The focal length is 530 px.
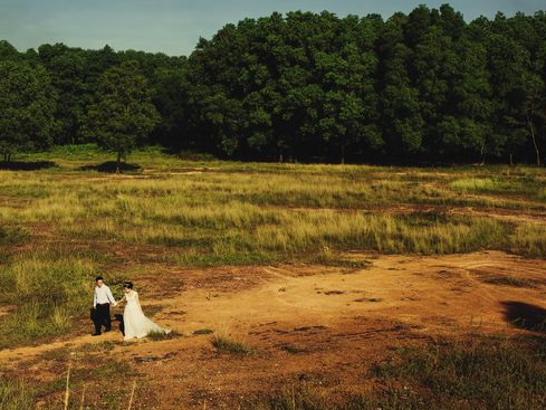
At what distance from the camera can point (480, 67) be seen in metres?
59.8

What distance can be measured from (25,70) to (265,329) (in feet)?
171

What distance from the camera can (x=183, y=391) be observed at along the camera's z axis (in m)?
8.45

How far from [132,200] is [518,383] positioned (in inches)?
985

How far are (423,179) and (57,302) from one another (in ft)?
123

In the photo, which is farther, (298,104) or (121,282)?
(298,104)

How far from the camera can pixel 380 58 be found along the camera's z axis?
64997 mm

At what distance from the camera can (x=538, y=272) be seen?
16629 mm

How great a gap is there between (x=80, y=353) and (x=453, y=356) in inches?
272

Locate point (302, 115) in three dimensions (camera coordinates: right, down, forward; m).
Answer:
(3.38, -10.53, 63.24)

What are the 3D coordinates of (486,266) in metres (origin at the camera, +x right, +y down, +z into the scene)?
(6.76, 1.95, 17.32)

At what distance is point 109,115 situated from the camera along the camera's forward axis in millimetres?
52461

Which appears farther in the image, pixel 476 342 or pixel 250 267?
pixel 250 267

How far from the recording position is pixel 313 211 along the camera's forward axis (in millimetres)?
27195

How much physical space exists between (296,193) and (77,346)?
985 inches

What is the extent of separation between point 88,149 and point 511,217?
64.1 metres

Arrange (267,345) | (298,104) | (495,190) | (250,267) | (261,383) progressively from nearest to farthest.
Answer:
(261,383) → (267,345) → (250,267) → (495,190) → (298,104)

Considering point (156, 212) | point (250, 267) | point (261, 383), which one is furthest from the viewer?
point (156, 212)

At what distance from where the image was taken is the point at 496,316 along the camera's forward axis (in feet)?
40.6

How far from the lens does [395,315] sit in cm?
1245

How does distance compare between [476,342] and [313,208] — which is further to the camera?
[313,208]

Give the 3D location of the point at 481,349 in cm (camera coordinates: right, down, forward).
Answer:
(384, 266, 1004)

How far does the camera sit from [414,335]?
36.3ft
